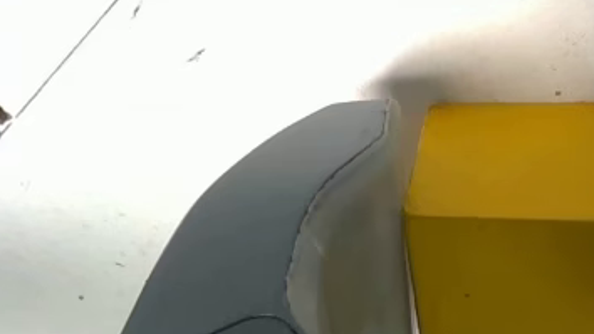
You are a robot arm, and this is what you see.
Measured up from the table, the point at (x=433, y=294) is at 4.3 cm.
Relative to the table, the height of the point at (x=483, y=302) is 4.3 cm.
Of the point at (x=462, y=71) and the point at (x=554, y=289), the point at (x=554, y=289) is higher.
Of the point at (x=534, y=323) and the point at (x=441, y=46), the point at (x=441, y=46) is lower.
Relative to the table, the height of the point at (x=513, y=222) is 4.1 cm.
